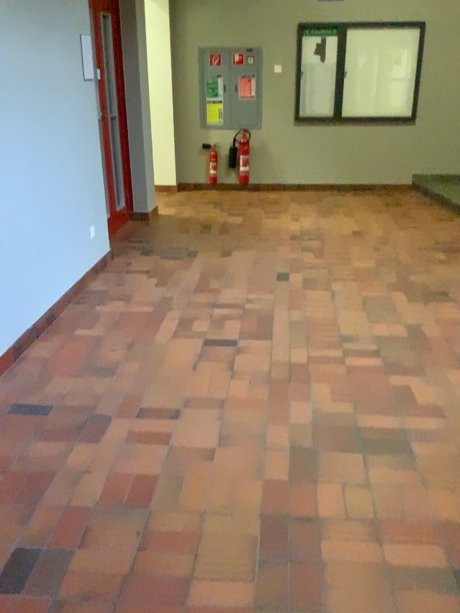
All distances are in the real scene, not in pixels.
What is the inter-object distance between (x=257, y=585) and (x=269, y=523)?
11.2 inches

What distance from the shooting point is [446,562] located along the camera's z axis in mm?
1914

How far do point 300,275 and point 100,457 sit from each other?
265 cm

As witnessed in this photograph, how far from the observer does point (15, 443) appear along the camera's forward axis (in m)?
2.59

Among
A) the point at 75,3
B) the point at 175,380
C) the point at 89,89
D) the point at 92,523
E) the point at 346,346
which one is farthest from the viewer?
the point at 89,89

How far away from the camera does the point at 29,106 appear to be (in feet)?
11.3

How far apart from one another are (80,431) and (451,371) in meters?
1.91

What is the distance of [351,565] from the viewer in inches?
74.9

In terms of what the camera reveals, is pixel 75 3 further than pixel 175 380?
Yes

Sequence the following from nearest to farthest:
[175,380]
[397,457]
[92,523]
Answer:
[92,523]
[397,457]
[175,380]

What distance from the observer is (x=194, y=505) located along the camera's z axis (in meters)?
2.19

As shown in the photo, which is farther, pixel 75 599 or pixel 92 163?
pixel 92 163

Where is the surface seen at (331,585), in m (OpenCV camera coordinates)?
(0.31, 0.86, 1.83)

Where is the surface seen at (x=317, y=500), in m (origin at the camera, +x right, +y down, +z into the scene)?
(0.32, 0.71, 2.21)

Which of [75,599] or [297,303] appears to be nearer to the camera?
[75,599]

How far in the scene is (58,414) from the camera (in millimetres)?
2809

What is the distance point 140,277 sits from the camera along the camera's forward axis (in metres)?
4.70

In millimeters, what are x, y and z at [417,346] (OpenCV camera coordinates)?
(1086, 230, 3485)

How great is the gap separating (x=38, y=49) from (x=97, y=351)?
179cm

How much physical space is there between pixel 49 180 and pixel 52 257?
478 mm

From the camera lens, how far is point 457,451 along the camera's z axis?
2.50m

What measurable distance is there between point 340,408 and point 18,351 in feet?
6.01

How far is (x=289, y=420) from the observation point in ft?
9.00
